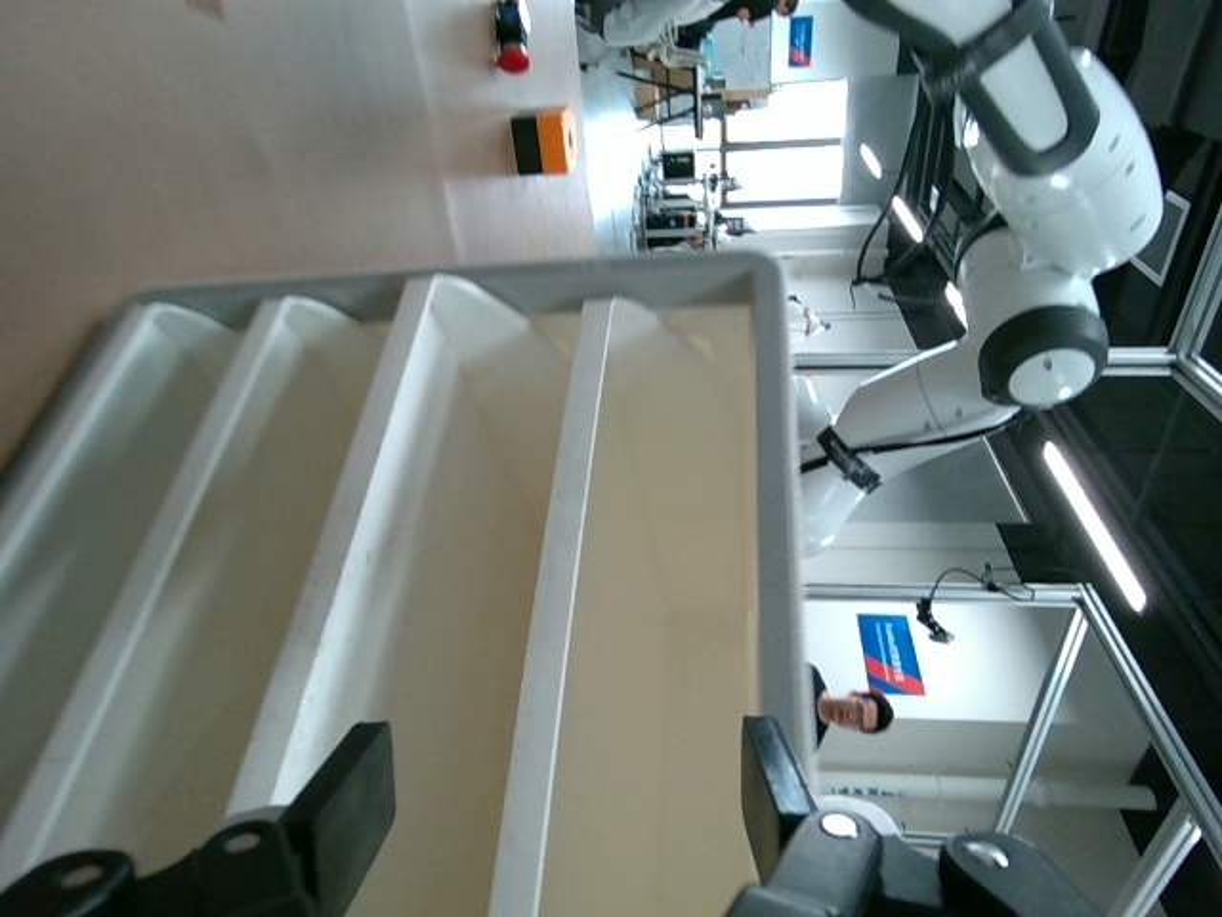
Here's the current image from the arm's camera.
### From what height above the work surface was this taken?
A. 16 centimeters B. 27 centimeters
B.

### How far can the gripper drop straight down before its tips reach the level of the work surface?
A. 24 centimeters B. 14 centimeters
A.

